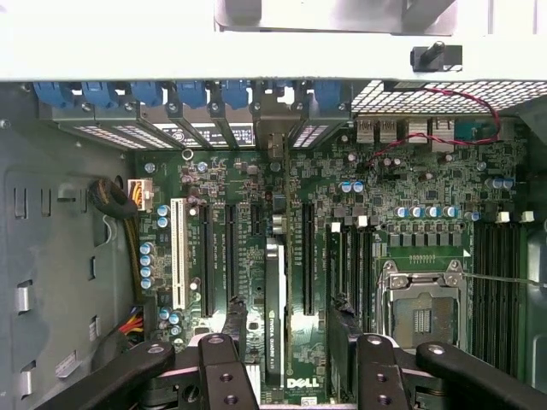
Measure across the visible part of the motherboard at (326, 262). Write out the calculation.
Physical size ~ 29.2 cm
Edge pixels: (141, 271), (499, 255)
Size in the image = sqrt((499 - 141)**2 + (271 - 255)**2) = 358 px
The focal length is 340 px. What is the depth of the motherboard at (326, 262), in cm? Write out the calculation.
Depth = focal length * physical size / size in the image = 340 * 29.2 / 358 = 27.7 cm
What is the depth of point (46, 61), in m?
0.117
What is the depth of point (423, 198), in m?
0.275
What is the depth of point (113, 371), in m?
0.085
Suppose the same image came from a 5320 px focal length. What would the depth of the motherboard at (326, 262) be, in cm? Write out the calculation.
Depth = focal length * physical size / size in the image = 5320 * 29.2 / 358 = 433.9 cm
